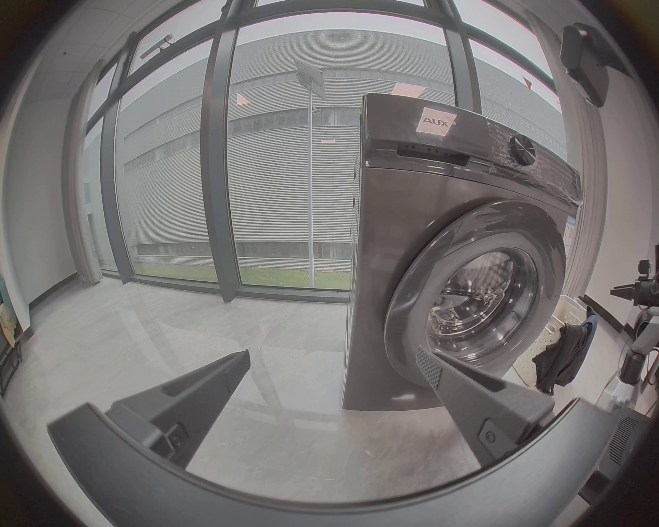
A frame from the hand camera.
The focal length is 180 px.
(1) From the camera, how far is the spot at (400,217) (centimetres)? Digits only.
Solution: 26.0
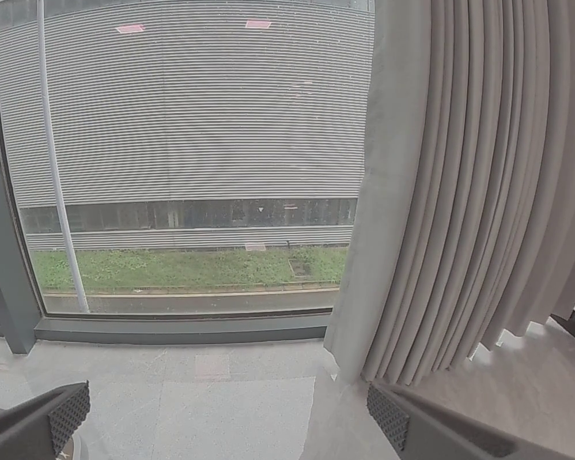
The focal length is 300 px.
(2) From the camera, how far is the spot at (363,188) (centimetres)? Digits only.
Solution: 68.1
